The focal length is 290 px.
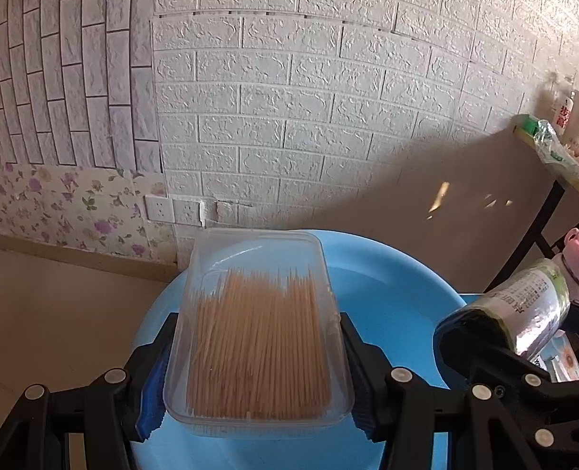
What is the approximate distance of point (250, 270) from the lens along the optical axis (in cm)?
12.2

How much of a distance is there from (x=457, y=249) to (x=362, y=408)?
0.915 m

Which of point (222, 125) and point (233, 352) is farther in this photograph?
point (222, 125)

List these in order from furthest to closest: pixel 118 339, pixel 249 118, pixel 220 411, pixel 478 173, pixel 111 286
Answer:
pixel 111 286 → pixel 118 339 → pixel 478 173 → pixel 249 118 → pixel 220 411

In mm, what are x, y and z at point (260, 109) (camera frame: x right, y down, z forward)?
(-58, -272, 592)

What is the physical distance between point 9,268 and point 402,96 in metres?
1.580

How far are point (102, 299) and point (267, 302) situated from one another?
1031 millimetres

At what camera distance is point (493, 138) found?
1.937ft

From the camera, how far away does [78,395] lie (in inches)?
2.30

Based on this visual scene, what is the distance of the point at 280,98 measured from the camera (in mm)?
577

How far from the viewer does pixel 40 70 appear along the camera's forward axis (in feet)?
1.529

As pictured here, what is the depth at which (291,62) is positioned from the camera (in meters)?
0.524

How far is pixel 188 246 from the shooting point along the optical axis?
859 millimetres

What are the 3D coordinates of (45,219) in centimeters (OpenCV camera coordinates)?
(-89.1, -6.5, 80.1)

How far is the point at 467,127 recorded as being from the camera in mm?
584

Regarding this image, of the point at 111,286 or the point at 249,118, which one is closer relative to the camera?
the point at 249,118

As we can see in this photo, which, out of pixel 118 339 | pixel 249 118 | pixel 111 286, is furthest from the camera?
pixel 111 286

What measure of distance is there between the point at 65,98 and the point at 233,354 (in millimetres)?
816

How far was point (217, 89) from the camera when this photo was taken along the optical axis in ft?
1.839

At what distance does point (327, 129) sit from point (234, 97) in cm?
21.6

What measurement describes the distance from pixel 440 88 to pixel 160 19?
618mm

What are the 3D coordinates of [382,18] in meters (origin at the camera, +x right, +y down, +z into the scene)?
(0.199, -0.432, 0.448)

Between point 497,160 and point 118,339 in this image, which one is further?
point 118,339
